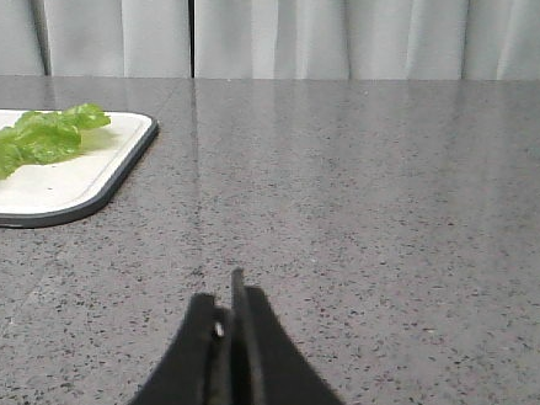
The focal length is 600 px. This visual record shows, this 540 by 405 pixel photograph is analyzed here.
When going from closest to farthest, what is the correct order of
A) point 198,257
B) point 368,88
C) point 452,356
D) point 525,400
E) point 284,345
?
point 284,345 → point 525,400 → point 452,356 → point 198,257 → point 368,88

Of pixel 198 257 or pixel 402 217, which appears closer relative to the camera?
pixel 198 257

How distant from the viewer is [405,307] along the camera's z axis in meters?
0.309

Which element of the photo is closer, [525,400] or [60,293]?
[525,400]

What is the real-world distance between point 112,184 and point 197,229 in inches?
3.44

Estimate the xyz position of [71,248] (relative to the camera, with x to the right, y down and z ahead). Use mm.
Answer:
(-117, 27, 353)

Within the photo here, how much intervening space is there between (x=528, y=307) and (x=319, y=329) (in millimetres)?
106

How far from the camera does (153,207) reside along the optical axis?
40.7 cm

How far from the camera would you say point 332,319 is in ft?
0.978

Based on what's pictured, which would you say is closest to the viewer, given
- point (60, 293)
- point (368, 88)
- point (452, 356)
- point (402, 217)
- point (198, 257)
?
point (452, 356)

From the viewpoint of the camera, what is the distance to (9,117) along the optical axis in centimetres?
57.9

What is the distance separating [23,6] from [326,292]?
0.620 m

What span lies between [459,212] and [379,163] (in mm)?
95

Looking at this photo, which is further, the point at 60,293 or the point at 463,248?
the point at 463,248

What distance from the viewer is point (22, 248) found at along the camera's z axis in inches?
13.84

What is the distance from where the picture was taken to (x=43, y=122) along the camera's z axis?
1.559 feet

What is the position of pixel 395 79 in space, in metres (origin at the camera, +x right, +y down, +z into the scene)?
(0.154, -0.152, 0.759)

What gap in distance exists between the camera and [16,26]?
0.751 meters

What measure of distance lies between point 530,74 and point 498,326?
54.5 centimetres

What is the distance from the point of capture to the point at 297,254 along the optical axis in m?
0.355

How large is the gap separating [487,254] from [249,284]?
0.461 feet

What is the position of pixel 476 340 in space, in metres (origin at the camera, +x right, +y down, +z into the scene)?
(0.092, 0.062, 0.288)

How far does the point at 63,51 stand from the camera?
0.769 m
